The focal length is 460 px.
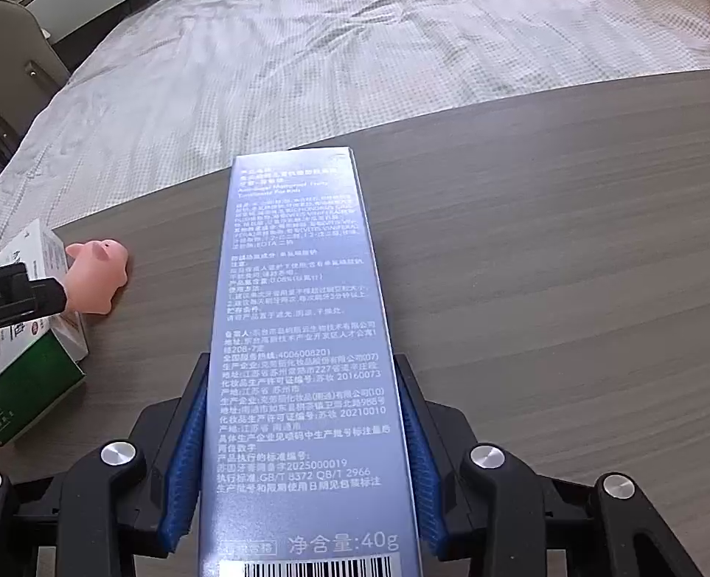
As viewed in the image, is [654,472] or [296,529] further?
[654,472]

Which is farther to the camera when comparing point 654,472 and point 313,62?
point 313,62

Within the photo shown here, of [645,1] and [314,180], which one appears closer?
[314,180]

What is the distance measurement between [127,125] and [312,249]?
613 mm

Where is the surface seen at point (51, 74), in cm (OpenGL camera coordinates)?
(-85.3, 61.1, -97.2)

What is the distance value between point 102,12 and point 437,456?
1516 mm

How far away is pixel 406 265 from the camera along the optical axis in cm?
18.8

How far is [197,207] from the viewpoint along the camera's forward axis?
25.3 cm

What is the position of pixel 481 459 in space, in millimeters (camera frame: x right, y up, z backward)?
(24, -32, -79)

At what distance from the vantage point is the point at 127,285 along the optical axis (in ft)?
0.764

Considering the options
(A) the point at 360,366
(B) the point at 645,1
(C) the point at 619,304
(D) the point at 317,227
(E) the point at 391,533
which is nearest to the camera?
(E) the point at 391,533

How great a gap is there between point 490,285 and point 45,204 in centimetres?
62.3

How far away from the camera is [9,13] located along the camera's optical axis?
2.435 feet

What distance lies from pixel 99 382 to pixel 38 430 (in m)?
0.050

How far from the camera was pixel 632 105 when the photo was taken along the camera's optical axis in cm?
20.3

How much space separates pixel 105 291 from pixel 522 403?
208 millimetres

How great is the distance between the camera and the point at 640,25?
407mm

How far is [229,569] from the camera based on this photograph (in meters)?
0.073

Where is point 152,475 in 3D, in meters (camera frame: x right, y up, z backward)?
(-0.036, -0.035, -0.072)

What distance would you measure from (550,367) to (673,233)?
84mm

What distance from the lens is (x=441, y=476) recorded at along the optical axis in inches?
3.12

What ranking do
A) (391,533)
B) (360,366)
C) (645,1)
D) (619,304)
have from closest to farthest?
(391,533), (360,366), (619,304), (645,1)

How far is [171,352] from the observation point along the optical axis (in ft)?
0.644
